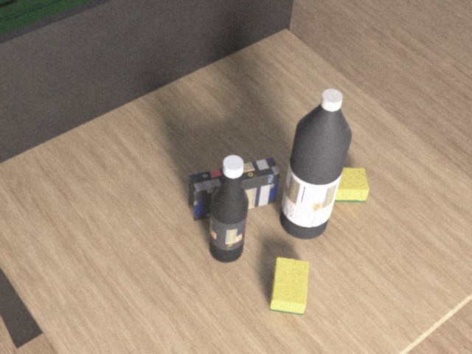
Please tell me the depth of the spot at (285, 214) as seen from the camera. I need it in centimetres. Roughly is fine. Don't use digits.
Answer: One hundred seventeen centimetres.
Let me know the depth of the bottle at (315, 168). I need it in centimetres. Roughly is fine. Don't use digits.
Answer: One hundred four centimetres.
i need the depth for the spot at (236, 146)
I need it in centimetres. Roughly is fine. Don't use digits.
Answer: One hundred thirty-two centimetres.
Tell me the distance from the camera to the spot at (220, 239). I need it in centimetres. Roughly is fine. Don't use digits.
Answer: One hundred ten centimetres.
